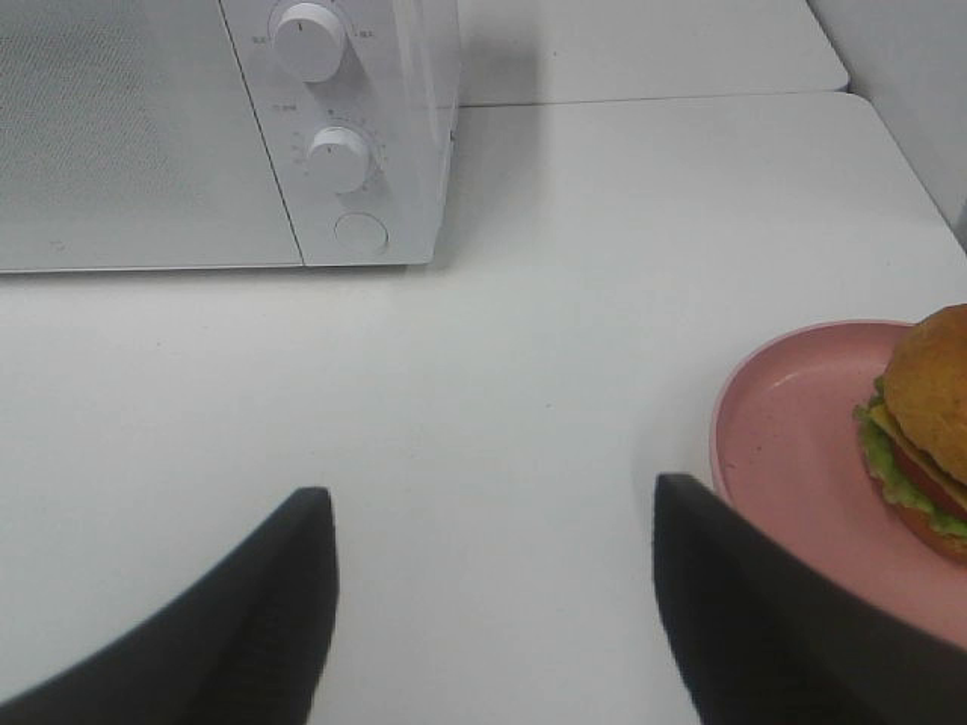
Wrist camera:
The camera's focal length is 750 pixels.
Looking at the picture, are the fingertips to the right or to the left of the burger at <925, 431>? left
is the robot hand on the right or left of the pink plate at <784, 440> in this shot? left
